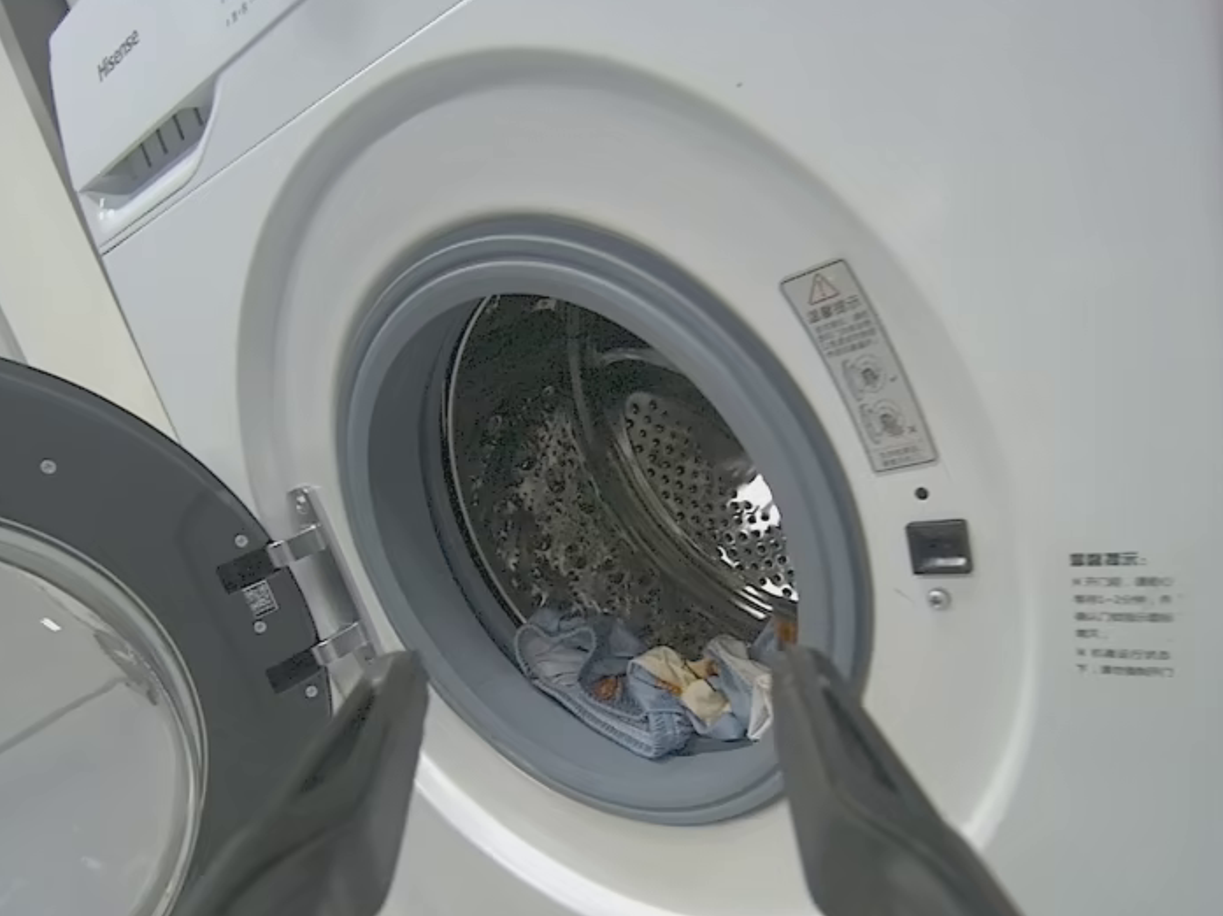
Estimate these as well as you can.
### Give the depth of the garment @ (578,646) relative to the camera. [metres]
About 0.610 metres.

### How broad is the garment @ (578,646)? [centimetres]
About 6.8 centimetres, judging by the image.

